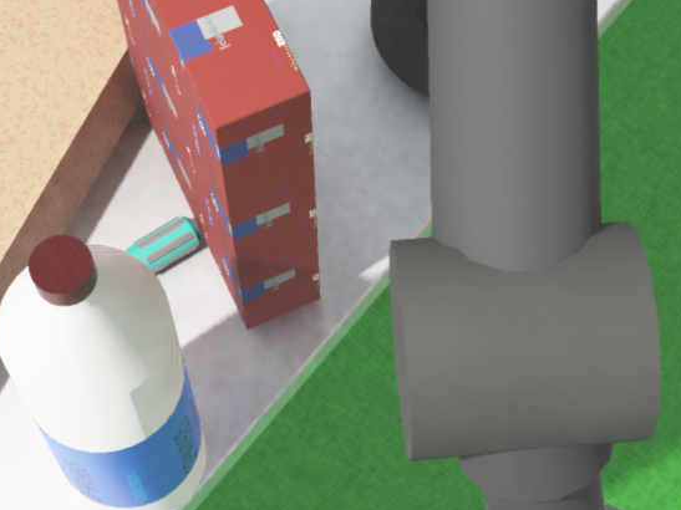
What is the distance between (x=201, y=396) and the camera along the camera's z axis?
1133 millimetres

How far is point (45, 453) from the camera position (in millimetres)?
1119

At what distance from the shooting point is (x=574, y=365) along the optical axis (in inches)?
30.51

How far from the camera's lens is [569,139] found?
0.791 metres

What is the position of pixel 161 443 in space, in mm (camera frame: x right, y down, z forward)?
(-98, 103, 984)

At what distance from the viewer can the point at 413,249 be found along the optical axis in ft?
2.632

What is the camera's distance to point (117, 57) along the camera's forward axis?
1.143m

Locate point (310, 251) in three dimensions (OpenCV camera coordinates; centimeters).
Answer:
(-1.8, -0.2, 108.1)

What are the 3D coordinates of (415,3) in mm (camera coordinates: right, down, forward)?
(50, -168, 1191)

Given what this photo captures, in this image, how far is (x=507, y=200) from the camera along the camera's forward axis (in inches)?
30.91

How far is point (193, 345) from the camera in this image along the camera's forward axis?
1147 mm

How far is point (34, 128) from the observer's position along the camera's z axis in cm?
120.4
